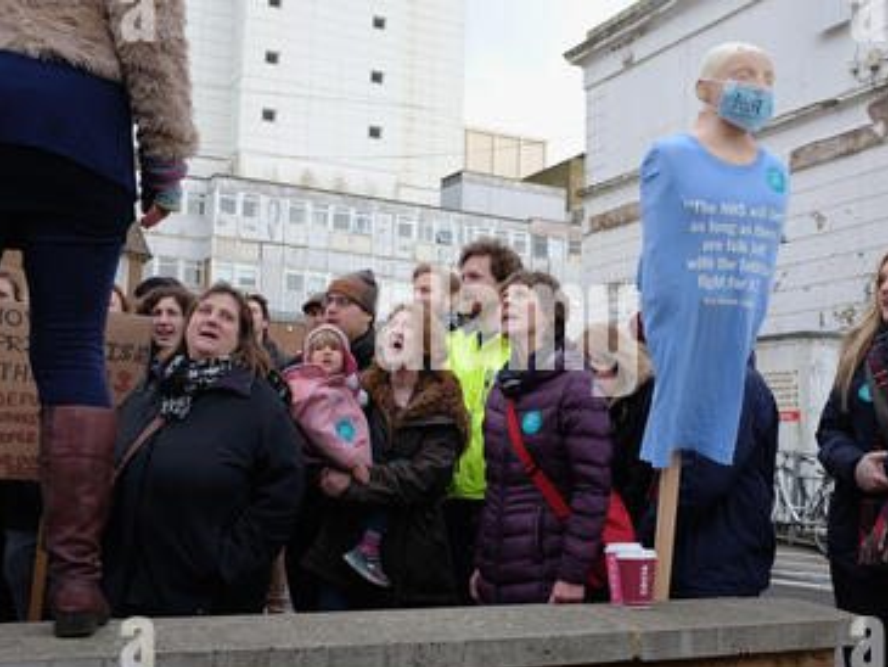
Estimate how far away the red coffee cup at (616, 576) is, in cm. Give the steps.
Edge pixels: (623, 543), (623, 604)
Real size ~ 18.5 cm
Size in pixels = 604 - 543 = 61 px
Focal length ~ 980 px
Distance = focal length * real size / size in pixels = 980 * 18.5 / 61 = 297.2 cm
